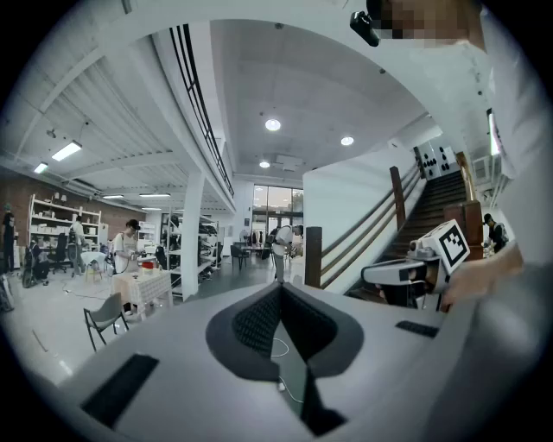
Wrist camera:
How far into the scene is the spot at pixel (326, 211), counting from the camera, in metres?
1.744 metres.
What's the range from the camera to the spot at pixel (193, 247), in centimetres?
210.9 centimetres.
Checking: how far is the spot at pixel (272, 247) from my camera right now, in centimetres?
269.2 centimetres.
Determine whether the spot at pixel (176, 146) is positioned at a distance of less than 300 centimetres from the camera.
Yes.
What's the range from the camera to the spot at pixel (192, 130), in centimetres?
149.7 centimetres.
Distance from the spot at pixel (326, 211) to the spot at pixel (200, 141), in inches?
90.4 inches.
